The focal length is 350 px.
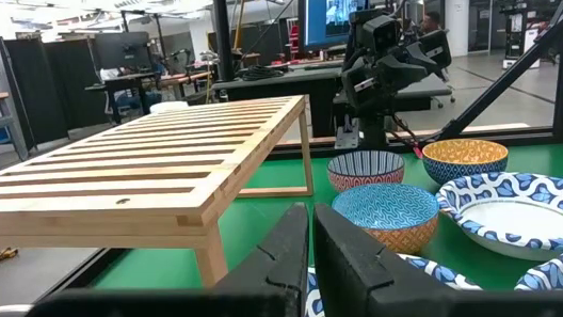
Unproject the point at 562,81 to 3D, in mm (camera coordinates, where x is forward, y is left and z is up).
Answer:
(651, -531, 145)

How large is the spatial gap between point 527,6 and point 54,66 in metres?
6.454

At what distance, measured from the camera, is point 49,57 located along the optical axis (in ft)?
16.525

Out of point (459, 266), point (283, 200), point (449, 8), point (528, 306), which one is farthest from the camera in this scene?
point (449, 8)

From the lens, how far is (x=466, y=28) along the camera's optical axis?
4.333 m

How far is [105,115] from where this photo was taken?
5275 millimetres

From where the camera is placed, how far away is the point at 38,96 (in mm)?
5030

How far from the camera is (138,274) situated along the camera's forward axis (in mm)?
437

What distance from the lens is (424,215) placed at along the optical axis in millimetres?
402

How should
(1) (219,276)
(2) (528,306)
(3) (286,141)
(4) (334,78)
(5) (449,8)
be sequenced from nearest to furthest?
1. (2) (528,306)
2. (1) (219,276)
3. (3) (286,141)
4. (4) (334,78)
5. (5) (449,8)

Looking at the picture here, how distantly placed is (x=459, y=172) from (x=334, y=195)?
191 millimetres

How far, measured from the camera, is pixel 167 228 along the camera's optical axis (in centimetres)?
19.5

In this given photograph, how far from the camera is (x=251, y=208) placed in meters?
0.570

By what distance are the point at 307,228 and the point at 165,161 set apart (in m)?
0.216

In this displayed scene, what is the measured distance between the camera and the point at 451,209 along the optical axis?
0.391 metres

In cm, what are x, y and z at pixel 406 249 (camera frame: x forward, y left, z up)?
(35.9, -13.0, -9.4)

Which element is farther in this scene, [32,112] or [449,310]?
[32,112]

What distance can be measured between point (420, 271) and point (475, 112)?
73.4 centimetres

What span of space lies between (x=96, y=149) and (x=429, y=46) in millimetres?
504

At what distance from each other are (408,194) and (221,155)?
262mm

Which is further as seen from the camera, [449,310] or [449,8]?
[449,8]

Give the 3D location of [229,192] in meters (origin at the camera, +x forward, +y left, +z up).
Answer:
(0.228, 0.034, -0.023)

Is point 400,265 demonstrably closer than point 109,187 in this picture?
Yes
